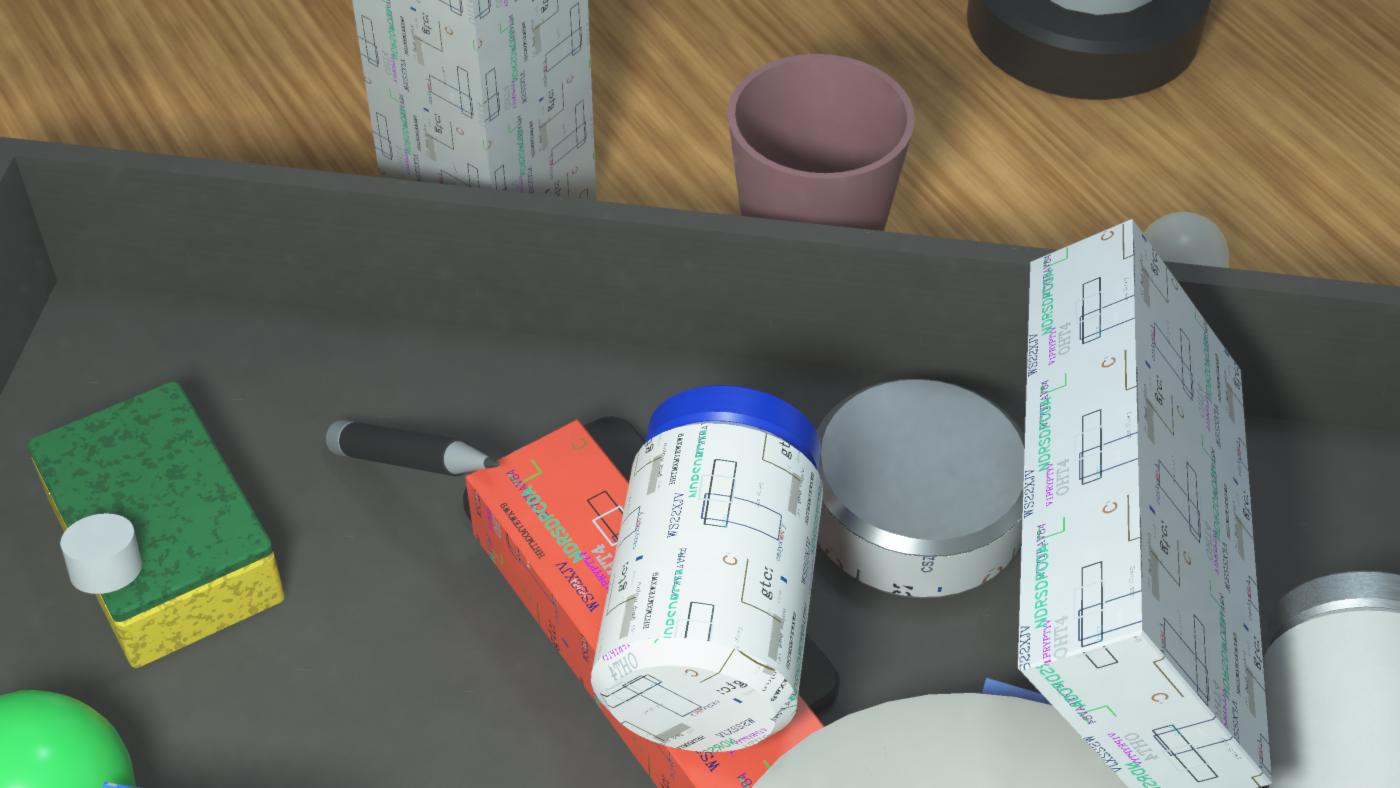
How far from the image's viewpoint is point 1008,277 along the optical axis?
0.762 meters

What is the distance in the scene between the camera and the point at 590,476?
715 mm

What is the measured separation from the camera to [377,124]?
2.714ft

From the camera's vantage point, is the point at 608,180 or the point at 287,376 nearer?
the point at 287,376

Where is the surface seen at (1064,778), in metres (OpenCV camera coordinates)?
(0.116, 0.122, 0.629)

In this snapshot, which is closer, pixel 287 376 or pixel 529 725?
pixel 529 725

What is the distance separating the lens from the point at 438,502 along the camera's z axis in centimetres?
76.9

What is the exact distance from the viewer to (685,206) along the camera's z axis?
0.882 m

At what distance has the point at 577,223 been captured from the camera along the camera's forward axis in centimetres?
77.3

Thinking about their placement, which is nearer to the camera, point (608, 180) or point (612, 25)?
point (608, 180)

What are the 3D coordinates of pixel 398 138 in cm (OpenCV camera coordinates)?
(-12.6, -10.6, 82.4)

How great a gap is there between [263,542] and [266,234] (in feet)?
0.497

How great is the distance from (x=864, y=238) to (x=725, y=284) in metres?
0.061

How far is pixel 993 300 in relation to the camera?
77.2cm

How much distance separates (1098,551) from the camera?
0.584 meters

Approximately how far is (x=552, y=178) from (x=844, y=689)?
26.0 cm

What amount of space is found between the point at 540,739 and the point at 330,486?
14.3 cm

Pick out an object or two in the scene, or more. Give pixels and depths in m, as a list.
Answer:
- marker (406, 448): 0.736 m
- can (920, 488): 0.731 m
